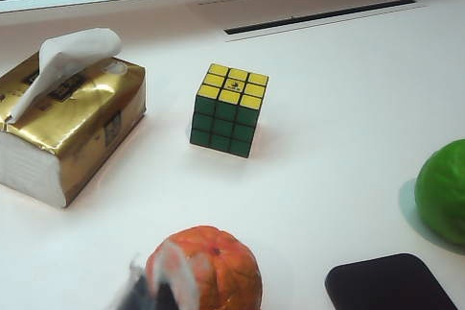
Using pixel coordinates with the origin at the top-left corner, does the cube at pixel (230, 93) have a smaller x value than the glossy green apple at pixel (454, 179)?
Answer: yes
With only the camera's flash as light, would the cube at pixel (230, 93) receive more flash light than the orange at pixel (228, 278)?
Answer: no
Spin the picture a full turn in its own plane. Which side of the cube at pixel (230, 93) is the gold tissue pack at pixel (45, 155) on then, left or right?
Answer: left
Turn this picture through a half turn: is the gold tissue pack at pixel (45, 155) then on the right or left of it?
Answer: right
Which direction, left or right, would the orange at pixel (228, 278) need to go to end up on the other side of the glossy green apple at pixel (454, 179) as seen by the camera?
Answer: right
